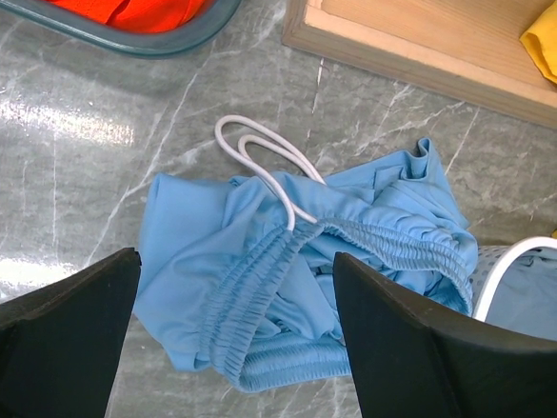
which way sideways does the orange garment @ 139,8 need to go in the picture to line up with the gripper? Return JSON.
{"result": "right"}

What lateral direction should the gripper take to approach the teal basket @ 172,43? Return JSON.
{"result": "left"}

